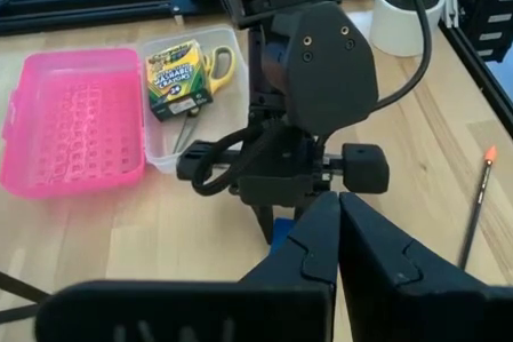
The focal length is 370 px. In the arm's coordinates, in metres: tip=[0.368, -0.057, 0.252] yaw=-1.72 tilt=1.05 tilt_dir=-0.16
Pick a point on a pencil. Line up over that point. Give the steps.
Pencil: at (489, 158)
Going straight down, the gripper lands: below the picture
Gap right in the picture ≈ 0.208 m
Gap up in the picture ≈ 0.210 m
Picture right, in the arm's axes = (cos(yaw), sin(yaw)) = (cos(-1.72), sin(-1.72)) = (-0.149, -0.989)
Picture up, in the arm's axes = (-sin(yaw), cos(yaw)) = (0.989, -0.149)
Move = gap right * picture right + gap up * picture up = 0.208 * (-0.149, -0.989) + 0.210 * (0.989, -0.149) = (0.177, -0.237) m
New position = tip + move = (0.368, -0.057) + (0.177, -0.237) = (0.545, -0.294) m
Length of the move = sqrt(0.177^2 + (-0.237)^2) = 0.296 m
Lined up before moving (within 0.02 m)? 0.296 >= 0.02, so no
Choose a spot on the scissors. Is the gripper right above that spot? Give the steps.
Scissors: at (217, 80)
Going straight down, the gripper lands: below the picture
Gap right in the picture ≈ -0.124 m
Gap up in the picture ≈ 0.328 m
Picture right, in the arm's axes = (cos(yaw), sin(yaw)) = (cos(-1.72), sin(-1.72)) = (-0.149, -0.989)
Picture up, in the arm's axes = (-sin(yaw), cos(yaw)) = (0.989, -0.149)
Move = gap right * picture right + gap up * picture up = -0.124 * (-0.149, -0.989) + 0.328 * (0.989, -0.149) = (0.343, 0.074) m
New position = tip + move = (0.368, -0.057) + (0.343, 0.074) = (0.711, 0.017) m
Length of the move = sqrt(0.343^2 + 0.074^2) = 0.351 m
Lined up (within 0.02 m)? 0.351 >= 0.02, so no
